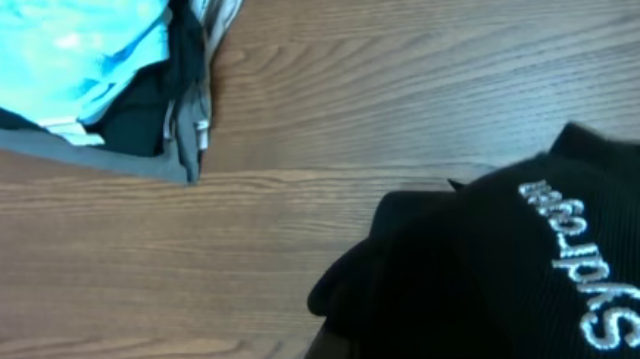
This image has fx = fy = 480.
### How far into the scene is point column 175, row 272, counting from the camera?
approx. 49.9cm

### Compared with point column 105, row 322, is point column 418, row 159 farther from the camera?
no

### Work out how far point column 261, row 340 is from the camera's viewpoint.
approx. 47.2cm

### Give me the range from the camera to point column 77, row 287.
approx. 53.0cm

